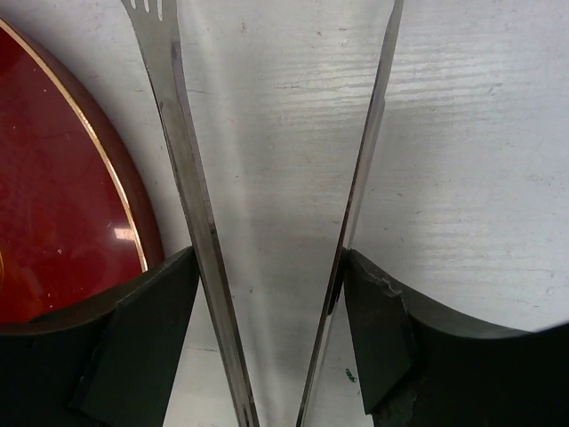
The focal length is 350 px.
If I'm looking through this camera, how far away is the spot at pixel (93, 261), in metres? Just the number.
0.187
Estimate the distance from the camera to the spot at pixel (195, 81). I need it in metres. Just the number.
0.152
Figure out the depth difference between the spot at pixel (267, 318) and the closer spot at pixel (171, 91)
I need it in metres. Just the number.
0.023
